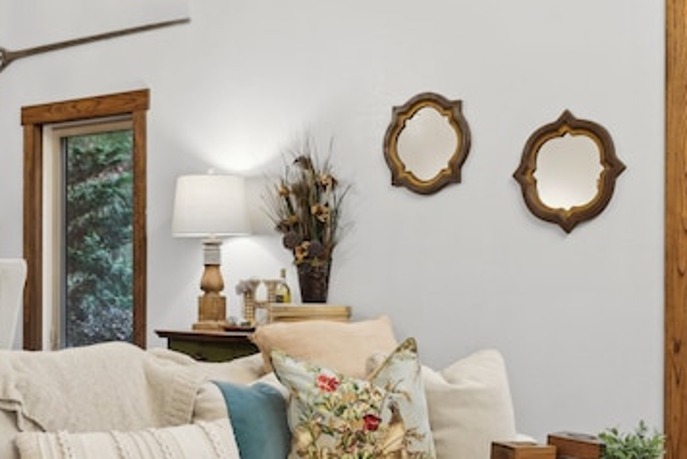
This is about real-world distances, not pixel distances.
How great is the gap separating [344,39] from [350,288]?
1107mm

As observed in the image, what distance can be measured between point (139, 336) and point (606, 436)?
3.54 m

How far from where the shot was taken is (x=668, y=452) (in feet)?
12.8

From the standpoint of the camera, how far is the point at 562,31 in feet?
14.0

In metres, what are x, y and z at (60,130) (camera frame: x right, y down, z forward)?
(-1.61, -0.56, 6.29)

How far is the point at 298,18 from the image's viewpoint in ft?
16.7

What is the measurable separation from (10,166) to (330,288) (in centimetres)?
246

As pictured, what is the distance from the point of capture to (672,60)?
3988mm

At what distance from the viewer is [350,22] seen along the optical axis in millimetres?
4914

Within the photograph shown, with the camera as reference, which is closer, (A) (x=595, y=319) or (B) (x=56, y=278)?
(A) (x=595, y=319)

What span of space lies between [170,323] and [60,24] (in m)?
1.86

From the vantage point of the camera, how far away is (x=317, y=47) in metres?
5.03

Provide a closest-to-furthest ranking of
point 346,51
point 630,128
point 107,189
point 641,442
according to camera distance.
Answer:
point 641,442 < point 630,128 < point 346,51 < point 107,189

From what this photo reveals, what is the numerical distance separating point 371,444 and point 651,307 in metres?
1.49

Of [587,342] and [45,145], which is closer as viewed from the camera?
[587,342]

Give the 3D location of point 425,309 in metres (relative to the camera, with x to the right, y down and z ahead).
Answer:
(0.34, 0.34, 4.58)

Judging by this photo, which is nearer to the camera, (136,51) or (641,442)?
(641,442)

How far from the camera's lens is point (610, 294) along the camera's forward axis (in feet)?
13.4

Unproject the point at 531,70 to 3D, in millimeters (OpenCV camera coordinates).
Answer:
(736, -621, 4332)

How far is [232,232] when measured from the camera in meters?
5.02

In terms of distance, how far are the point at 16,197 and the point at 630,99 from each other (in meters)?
3.72

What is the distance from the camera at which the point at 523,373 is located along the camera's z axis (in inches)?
169

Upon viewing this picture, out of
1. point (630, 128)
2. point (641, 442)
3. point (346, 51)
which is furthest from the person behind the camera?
point (346, 51)
